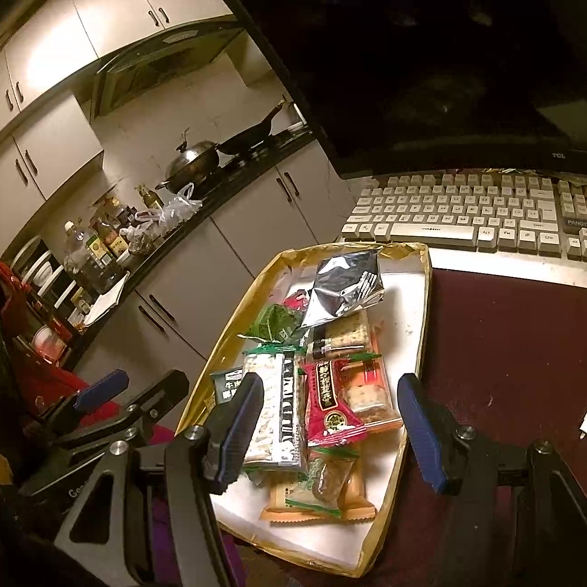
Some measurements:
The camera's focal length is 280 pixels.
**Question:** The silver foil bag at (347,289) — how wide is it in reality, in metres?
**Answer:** 0.059 metres.

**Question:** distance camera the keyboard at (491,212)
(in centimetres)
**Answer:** 26.3 centimetres.

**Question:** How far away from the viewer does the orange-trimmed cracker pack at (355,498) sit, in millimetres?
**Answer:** 147 millimetres.

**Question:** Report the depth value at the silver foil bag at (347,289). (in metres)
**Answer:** 0.212 metres.

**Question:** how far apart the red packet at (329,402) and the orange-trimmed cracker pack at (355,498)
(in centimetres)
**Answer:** 7.0 centimetres.

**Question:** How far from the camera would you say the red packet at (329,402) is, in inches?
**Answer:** 6.1 inches.

